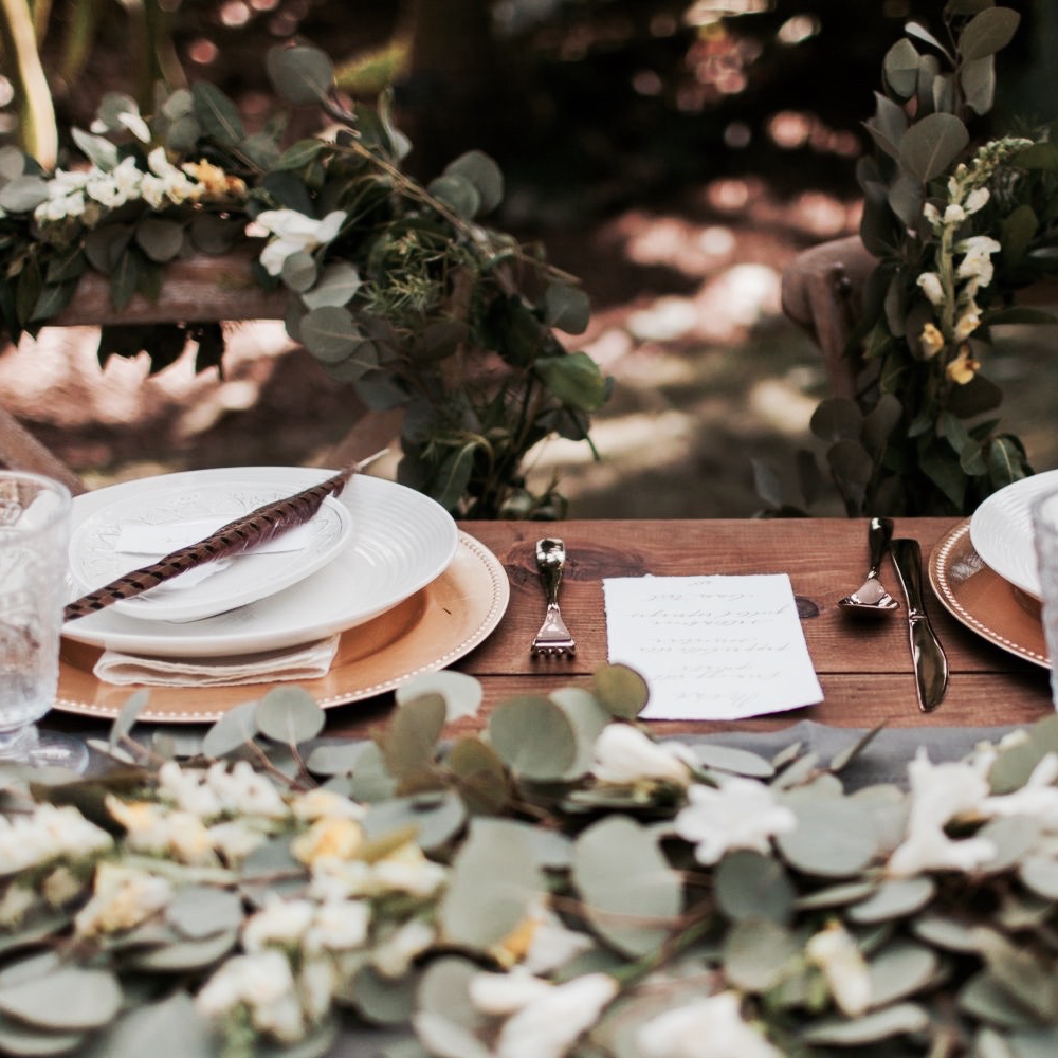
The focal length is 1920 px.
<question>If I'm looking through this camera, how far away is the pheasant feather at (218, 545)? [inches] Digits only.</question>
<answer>43.6</answer>
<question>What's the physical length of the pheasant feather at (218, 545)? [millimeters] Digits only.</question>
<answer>208</answer>
